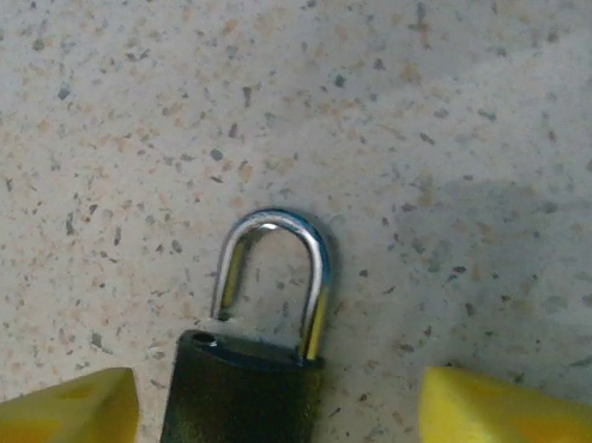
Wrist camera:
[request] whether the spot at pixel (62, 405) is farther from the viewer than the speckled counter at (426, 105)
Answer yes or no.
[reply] no
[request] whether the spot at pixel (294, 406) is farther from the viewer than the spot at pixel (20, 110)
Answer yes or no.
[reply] no
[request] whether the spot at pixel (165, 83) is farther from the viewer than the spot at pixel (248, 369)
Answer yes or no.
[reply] yes
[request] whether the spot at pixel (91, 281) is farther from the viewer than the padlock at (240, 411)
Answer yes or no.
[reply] yes
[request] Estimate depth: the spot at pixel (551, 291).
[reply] 9.1 centimetres
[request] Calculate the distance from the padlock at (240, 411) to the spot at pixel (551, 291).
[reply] 6.5 centimetres
